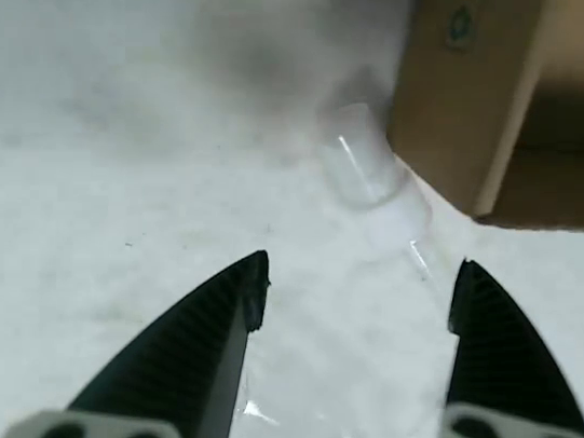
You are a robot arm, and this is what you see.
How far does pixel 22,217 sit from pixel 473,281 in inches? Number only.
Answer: 5.0
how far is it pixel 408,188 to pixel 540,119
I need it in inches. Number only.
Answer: 2.2
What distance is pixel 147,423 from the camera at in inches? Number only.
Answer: 3.0
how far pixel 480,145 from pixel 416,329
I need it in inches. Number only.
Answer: 4.5
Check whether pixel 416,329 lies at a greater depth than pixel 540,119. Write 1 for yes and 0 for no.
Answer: 1
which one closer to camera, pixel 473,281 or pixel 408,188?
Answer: pixel 473,281
